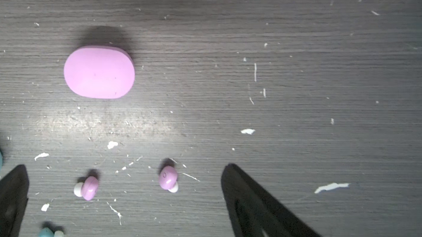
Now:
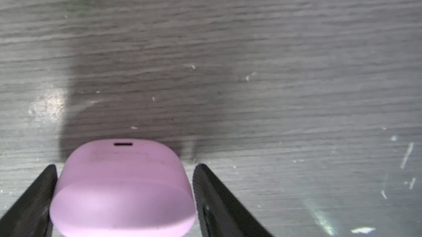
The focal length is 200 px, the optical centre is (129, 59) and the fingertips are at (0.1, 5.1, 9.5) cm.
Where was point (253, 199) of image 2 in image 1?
[177, 99]
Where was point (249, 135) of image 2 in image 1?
[169, 51]
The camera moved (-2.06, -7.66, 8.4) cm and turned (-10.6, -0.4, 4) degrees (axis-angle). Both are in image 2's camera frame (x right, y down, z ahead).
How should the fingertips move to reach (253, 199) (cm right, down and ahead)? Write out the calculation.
In image 1: (177, 99)
Lens distortion: small
Corrected for the turn = (177, 99) rotated by (10.6, 0.4, -4) degrees = (179, 58)
Disparity in y = 58 − 199 = -141 px
Pixels from centre = 58 − 59 = -1 px
Depth = (focal length × move down − pixels from centre × move ahead) / disparity = (200 × (-7.66) − (-1) × 8.4) / (-141) = (-1532 − (-8.4)) / (-141) = -1523.6 / (-141) = 10.8 cm
Right of the camera ≈ 6.7 cm
Down from the camera ≈ 7.1 cm
From the fingertips = (right, down, depth) − fingertips = (6.7, 7.1, 10.8) − (0.1, 5.1, 9.5) = (6.6, 2.0, 1.3) cm
Between the fingers? no
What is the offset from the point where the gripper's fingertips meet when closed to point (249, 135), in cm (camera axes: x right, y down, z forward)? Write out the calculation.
In image 1: (169, 51)
Lens distortion: small
Corrected for the turn = (169, 51) rotated by (10.6, 0.4, -4) degrees = (170, 10)
Disparity in y = 10 − 135 = -125 px
Pixels from centre = 10 − 59 = -49 px
Depth = (focal length × move down − pixels from centre × move ahead) / disparity = (200 × (-7.66) − (-49) × 8.4) / (-125) = (-1532 − (-411.6)) / (-125) = -1120.4 / (-125) = 9.0 cm
Right of the camera ≈ 5.4 cm
Down from the camera ≈ 3.1 cm
From the fingertips = (right, down, depth) − fingertips = (5.4, 3.1, 9.0) − (0.1, 5.1, 9.5) = (5.3, -2.0, -0.5) cm
Between the fingers? no
